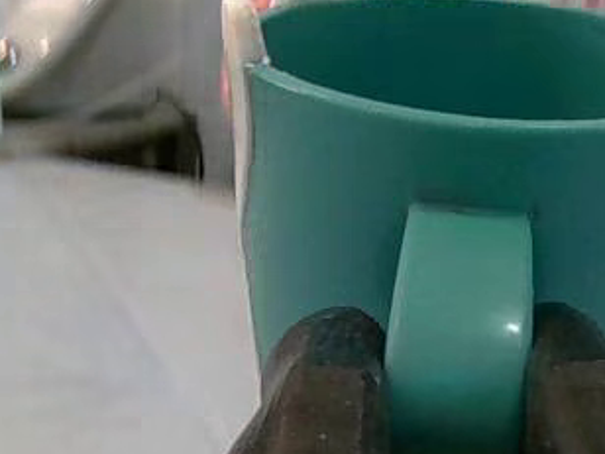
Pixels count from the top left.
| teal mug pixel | (492, 205) |
